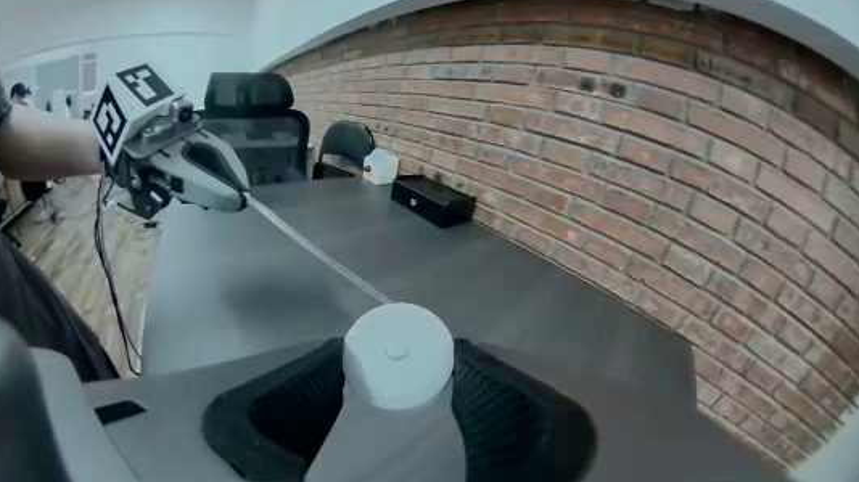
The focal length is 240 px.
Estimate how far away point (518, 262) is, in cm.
56.0
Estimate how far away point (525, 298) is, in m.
0.441
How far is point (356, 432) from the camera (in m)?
0.204
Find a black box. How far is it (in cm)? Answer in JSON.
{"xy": [438, 203], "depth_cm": 66.7}
